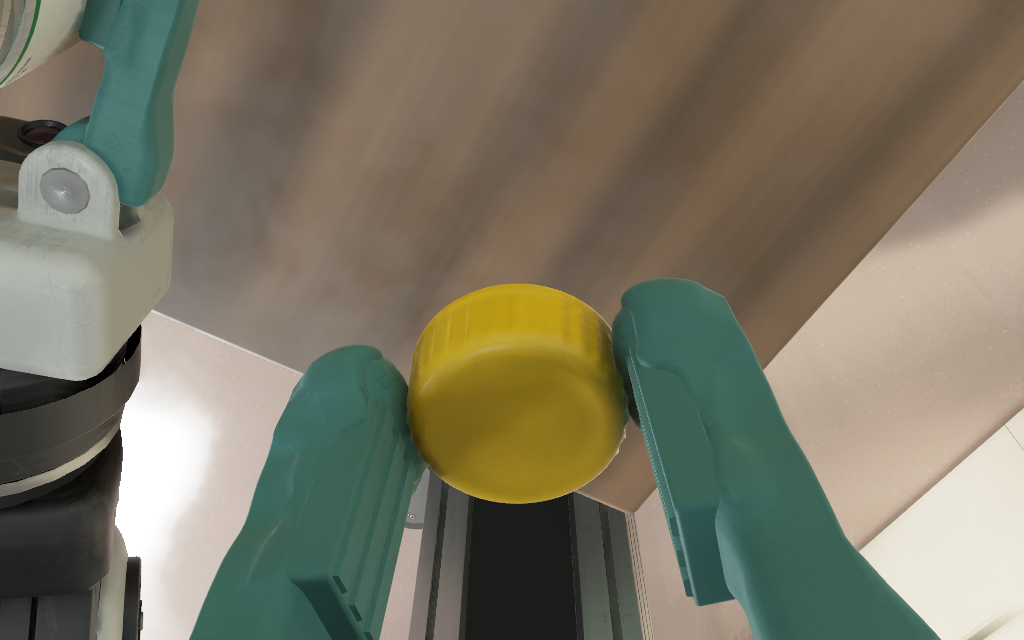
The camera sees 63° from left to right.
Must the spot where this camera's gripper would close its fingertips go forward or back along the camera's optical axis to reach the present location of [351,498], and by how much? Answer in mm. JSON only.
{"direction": "back", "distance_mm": 24}

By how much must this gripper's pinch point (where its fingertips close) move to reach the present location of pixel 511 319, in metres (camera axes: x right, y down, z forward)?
(-0.001, -0.009, -0.013)

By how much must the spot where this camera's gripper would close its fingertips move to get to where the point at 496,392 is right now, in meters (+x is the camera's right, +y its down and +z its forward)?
(-0.003, 0.001, -0.012)

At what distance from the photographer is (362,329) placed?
0.29m

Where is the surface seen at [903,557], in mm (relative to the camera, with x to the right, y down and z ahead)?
(627, 380, 1336)

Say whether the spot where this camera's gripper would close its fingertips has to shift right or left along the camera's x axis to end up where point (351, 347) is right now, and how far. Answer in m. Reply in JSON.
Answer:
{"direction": "left", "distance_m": 0.023}

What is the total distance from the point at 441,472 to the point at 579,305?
0.03 m

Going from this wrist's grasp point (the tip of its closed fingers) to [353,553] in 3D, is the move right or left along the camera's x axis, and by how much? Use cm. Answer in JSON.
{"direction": "left", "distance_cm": 1.9}

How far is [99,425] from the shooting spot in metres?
0.18

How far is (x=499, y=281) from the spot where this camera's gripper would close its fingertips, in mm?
163

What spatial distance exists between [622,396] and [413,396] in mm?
28

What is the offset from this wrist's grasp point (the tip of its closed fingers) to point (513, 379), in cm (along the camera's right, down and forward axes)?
(0.0, -0.1, -1.3)

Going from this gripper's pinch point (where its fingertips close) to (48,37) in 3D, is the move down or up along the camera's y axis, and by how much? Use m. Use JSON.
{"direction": "up", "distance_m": 0.056}

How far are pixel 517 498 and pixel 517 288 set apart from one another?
3.1 cm

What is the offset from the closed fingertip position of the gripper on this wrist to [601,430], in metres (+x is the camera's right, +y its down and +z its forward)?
(0.012, 0.006, -0.008)

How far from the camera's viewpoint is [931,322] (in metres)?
1.18

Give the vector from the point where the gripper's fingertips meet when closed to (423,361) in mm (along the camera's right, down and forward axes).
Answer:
(-13, -3, -10)

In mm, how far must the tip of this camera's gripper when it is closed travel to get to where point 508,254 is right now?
159

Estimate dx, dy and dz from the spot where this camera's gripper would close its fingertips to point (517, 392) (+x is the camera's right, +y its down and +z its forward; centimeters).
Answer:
(0.0, 0.1, -1.2)

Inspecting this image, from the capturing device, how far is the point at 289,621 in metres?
0.09
